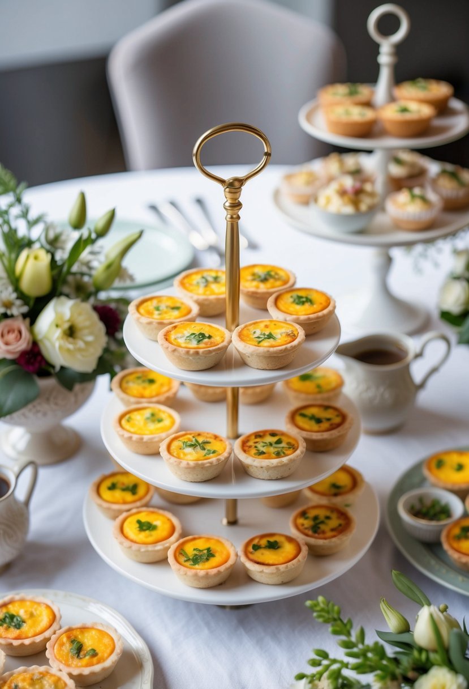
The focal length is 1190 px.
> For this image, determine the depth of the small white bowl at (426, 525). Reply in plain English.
Its depth is about 105.7 cm.
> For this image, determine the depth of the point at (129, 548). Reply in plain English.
Its depth is about 99.8 cm.
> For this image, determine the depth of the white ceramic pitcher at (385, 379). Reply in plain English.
Its depth is about 120.0 cm.
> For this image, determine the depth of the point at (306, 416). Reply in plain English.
Its depth is about 106.0 cm.
